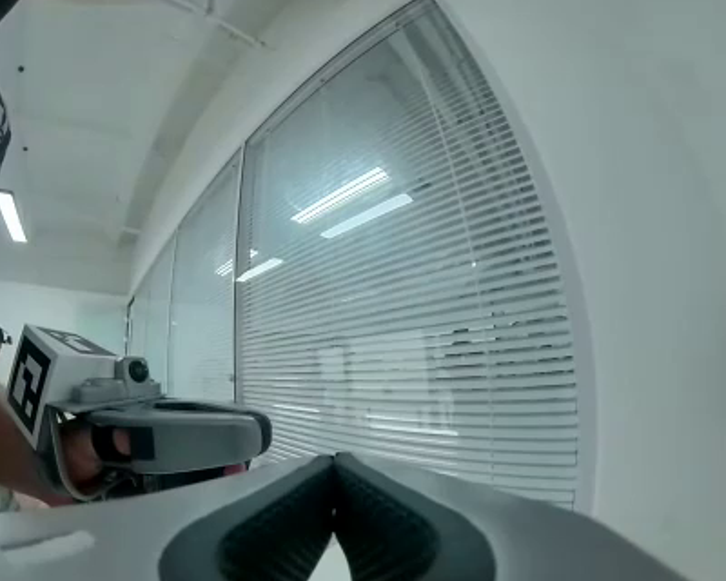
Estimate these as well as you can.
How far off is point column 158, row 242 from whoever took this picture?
78.9 inches
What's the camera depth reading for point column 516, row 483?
16.2 inches
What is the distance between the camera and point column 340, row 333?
28.7 inches
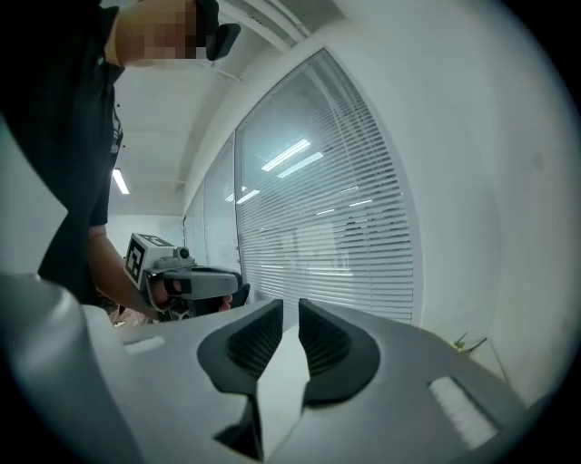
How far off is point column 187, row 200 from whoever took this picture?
97.2 inches
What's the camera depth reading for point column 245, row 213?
40.6 inches
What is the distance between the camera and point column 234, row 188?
44.6 inches
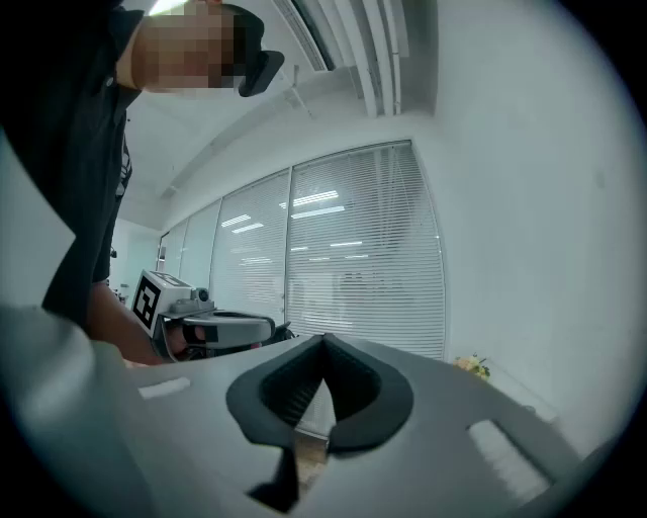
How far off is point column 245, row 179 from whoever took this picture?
50.4 inches
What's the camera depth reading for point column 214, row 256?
52.4 inches
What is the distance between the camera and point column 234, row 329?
5.6 inches
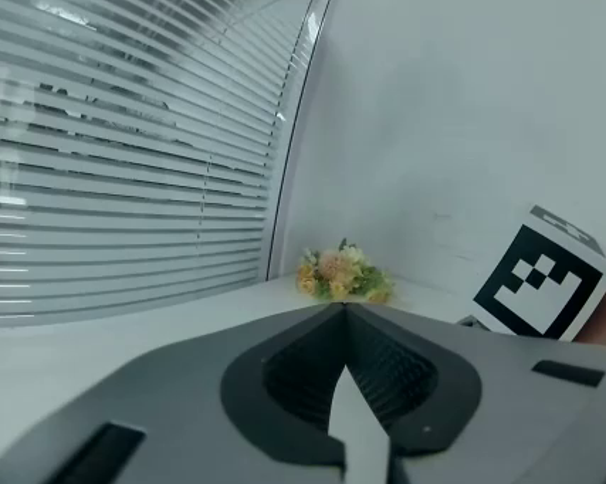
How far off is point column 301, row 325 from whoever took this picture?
3.5 inches
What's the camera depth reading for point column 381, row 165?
22.7 inches
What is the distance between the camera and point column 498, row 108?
13.2 inches
